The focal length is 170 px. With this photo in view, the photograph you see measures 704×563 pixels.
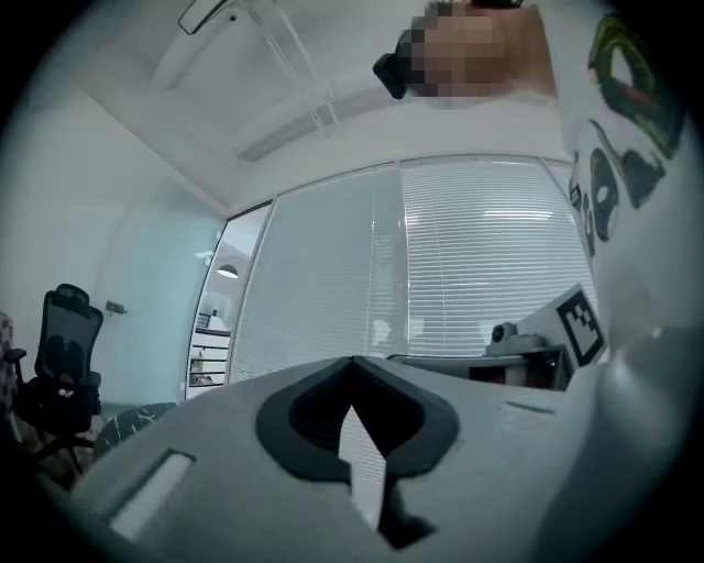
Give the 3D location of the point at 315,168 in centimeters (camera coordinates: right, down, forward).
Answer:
(-33.3, -100.8, 135.8)

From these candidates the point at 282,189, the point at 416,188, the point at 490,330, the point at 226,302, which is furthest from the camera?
the point at 226,302

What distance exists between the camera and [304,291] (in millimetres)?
958

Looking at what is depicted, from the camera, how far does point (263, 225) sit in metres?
1.338

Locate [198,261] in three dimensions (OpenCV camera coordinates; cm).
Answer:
(-175.3, -18.6, 150.4)

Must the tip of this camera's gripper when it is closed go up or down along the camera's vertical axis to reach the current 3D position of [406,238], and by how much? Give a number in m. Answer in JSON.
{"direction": "up", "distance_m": 0.262}

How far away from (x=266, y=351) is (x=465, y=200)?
1.485m

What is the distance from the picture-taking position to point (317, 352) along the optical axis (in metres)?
0.806

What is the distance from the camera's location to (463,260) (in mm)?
702

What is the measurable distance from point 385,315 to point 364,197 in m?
0.774

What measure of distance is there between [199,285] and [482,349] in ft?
8.181

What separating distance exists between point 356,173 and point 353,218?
1.467ft

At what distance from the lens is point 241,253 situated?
2411 mm

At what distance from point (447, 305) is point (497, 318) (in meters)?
0.238

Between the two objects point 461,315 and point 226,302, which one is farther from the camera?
point 226,302

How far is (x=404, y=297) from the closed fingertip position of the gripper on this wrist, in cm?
68.0

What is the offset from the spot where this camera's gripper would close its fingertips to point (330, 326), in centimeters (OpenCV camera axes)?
(-11.4, 19.8, 72.1)

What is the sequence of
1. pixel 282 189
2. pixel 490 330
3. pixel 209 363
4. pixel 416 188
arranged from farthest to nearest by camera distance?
1. pixel 209 363
2. pixel 282 189
3. pixel 416 188
4. pixel 490 330

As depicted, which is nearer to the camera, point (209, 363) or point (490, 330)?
point (490, 330)

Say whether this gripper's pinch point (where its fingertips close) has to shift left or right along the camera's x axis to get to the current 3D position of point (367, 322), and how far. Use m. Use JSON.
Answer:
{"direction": "right", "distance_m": 0.072}

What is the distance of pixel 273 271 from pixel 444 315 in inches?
42.60

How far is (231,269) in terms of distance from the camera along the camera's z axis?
3.360 m

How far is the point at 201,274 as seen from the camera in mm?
1547

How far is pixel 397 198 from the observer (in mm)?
947

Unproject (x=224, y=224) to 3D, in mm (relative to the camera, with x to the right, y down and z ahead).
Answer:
(-1637, -683, 1796)

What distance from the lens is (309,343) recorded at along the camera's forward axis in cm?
83.7

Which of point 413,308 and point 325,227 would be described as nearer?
point 413,308
